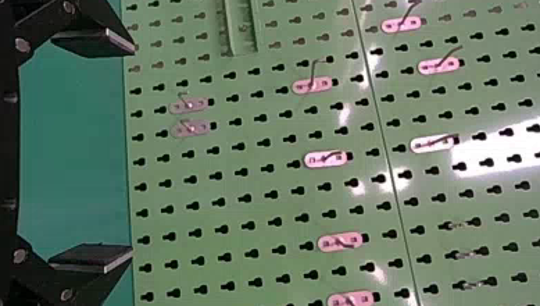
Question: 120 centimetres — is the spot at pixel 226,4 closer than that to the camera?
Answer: yes

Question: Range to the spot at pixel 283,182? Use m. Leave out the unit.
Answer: 0.643

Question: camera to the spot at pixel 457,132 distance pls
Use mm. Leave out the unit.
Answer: 639

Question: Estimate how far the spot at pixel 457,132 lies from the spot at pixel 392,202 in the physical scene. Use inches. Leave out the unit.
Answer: 8.2

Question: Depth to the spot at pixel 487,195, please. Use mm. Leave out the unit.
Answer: 614

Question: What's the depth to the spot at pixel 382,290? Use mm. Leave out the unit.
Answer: 596

